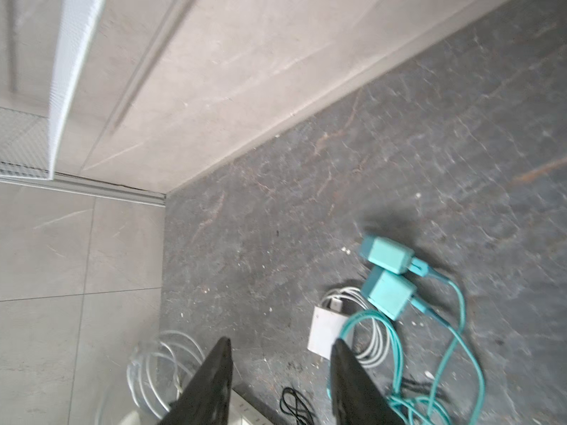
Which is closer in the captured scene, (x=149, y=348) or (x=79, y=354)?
(x=79, y=354)

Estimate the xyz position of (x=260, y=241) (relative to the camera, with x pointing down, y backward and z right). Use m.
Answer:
(0.050, -0.443, -0.043)

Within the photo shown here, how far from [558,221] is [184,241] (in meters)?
0.684

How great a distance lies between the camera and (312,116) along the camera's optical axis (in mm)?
397

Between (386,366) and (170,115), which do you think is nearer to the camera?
(386,366)

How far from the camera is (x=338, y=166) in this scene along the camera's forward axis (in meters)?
0.350

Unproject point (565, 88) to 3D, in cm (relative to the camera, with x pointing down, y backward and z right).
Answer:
(-9.9, -20.7, 24.1)

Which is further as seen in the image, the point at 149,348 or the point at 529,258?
the point at 149,348

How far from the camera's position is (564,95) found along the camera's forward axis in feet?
0.678

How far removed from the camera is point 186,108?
1.371 ft

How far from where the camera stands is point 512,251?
0.708ft

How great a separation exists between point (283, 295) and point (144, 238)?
62.0 centimetres

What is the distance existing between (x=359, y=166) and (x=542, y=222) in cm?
18.1

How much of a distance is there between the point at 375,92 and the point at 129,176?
0.678 meters

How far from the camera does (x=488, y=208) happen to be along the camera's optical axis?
0.231 m

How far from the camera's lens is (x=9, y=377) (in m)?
0.538

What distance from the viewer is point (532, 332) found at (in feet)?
0.662
